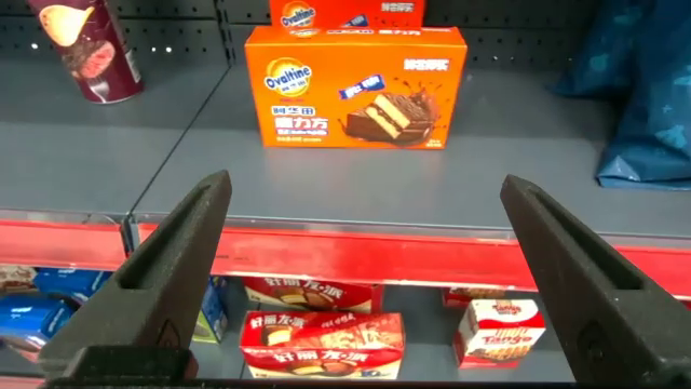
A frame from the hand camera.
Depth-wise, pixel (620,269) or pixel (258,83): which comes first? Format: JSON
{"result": "pixel (620,269)"}
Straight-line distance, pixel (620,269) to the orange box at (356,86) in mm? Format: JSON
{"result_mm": 259}
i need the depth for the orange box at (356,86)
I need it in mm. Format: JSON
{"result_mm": 310}
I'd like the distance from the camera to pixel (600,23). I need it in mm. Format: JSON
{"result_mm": 392}
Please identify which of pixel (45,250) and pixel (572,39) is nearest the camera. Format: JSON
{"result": "pixel (45,250)"}
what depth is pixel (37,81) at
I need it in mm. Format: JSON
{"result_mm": 453}
